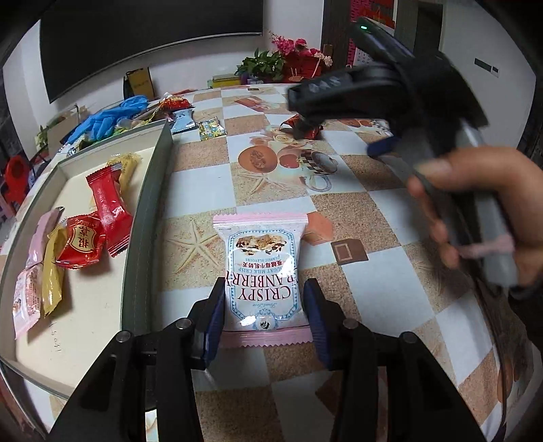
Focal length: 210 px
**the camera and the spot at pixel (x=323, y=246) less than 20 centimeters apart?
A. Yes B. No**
A

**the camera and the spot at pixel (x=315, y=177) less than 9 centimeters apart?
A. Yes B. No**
B

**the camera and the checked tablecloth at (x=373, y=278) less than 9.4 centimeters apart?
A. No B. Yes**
A

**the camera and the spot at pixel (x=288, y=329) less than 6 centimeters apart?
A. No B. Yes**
A

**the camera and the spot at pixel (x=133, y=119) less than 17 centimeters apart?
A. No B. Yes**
A

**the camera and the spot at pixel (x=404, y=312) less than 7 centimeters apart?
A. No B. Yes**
A

